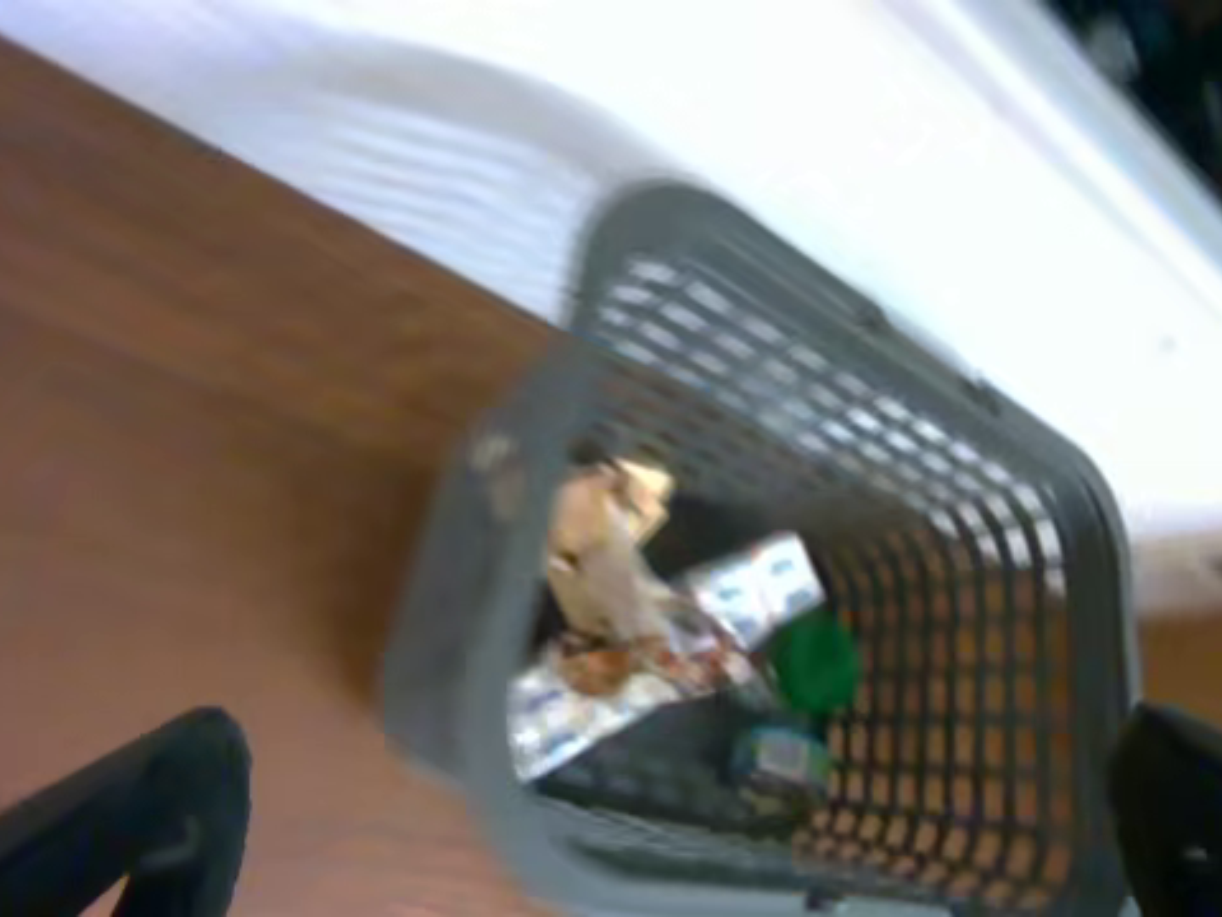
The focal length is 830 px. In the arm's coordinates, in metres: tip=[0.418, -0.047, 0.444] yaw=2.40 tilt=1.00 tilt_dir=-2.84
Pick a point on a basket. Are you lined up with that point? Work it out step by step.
Basket: pixel (737, 370)
Going straight down, the gripper lands at: (172, 756)
Error right in the picture ≈ 0.221 m
Error up in the picture ≈ 0.220 m
Picture right, in the arm's axes = (cos(yaw), sin(yaw)) = (cos(2.40), sin(2.40)) = (-0.737, 0.675)
Picture up, in the arm's axes = (-sin(yaw), cos(yaw)) = (-0.675, -0.737)
Move = error right × picture right + error up × picture up = 0.221 × (-0.737, 0.675) + 0.220 × (-0.675, -0.737) = (-0.311, -0.013) m
New position = tip + move = (0.418, -0.047) + (-0.311, -0.013) = (0.107, -0.060) m
Distance to move = √((-0.311)² + (-0.013)²) = 0.311 m
Lined up (within 0.02 m)? 0.311 ≥ 0.02, so no
